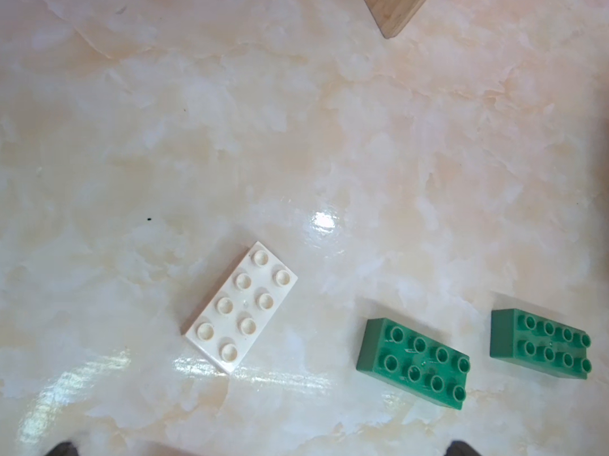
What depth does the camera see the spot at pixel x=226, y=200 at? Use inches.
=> 9.3 in
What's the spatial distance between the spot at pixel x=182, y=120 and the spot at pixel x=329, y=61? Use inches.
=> 4.8 in
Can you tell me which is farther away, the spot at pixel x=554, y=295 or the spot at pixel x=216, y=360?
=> the spot at pixel x=554, y=295
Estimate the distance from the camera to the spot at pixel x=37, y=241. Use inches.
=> 7.5 in
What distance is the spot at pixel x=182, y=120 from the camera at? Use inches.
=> 9.4 in
